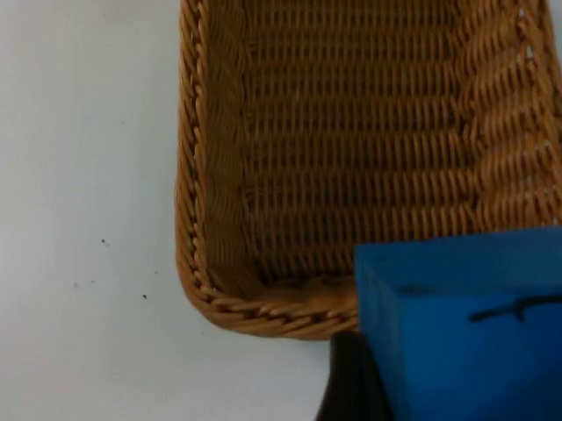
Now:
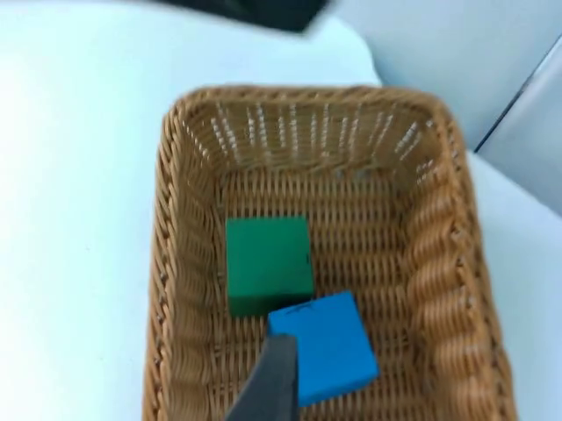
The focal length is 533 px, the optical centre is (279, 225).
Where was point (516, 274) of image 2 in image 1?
out of view
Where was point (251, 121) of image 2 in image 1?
out of view
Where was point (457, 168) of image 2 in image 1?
out of view
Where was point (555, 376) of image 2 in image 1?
out of view
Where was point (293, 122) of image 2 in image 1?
out of view
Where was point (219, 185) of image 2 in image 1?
out of view
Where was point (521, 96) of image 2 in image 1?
out of view
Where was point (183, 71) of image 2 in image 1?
out of view
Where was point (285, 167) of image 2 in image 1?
out of view
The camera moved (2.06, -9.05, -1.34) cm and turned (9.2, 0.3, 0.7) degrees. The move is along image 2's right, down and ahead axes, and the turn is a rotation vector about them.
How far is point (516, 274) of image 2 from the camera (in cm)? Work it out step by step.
In image 1: out of view, so can't triangulate
Depth by eye: about 38.6 cm
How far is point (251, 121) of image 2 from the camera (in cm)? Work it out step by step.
In image 1: out of view, so can't triangulate
Depth by eye: about 36.4 cm
